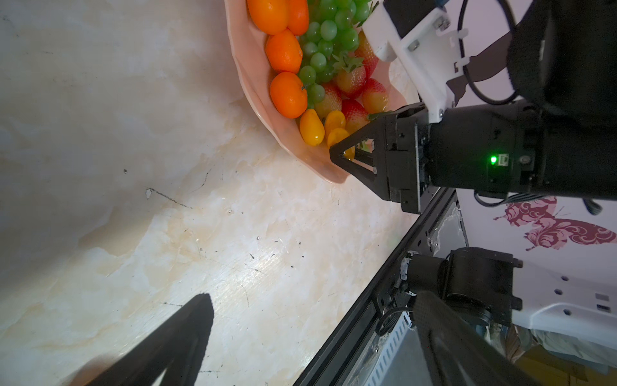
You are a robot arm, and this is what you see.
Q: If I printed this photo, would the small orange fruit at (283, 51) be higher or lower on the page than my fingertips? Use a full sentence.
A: The small orange fruit at (283, 51) is higher in the photo.
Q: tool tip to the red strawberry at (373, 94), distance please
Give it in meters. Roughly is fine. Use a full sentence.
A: Measured at the fingertips, my distance to the red strawberry at (373, 94) is 0.24 m.
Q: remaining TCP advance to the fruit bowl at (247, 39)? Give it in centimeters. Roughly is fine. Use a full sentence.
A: The axial distance from the jaws to the fruit bowl at (247, 39) is 16 cm.
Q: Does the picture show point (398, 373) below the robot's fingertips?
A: Yes.
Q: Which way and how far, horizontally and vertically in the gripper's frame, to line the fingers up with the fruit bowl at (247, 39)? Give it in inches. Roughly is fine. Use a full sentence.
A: Aligning the claw with the fruit bowl at (247, 39) in the end effector's frame takes 2 in left and 4 in up.
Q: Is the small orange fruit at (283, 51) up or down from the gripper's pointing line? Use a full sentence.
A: In the gripper frame, pointing straight at the small orange fruit at (283, 51) requires the gripper to move up.
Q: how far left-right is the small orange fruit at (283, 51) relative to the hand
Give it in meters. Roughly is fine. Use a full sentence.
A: Measured sideways from the fingers, the position of the small orange fruit at (283, 51) is 0.03 m left.
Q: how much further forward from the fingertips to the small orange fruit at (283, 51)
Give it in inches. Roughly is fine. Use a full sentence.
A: The axial distance from the jaws to the small orange fruit at (283, 51) is 7 in.
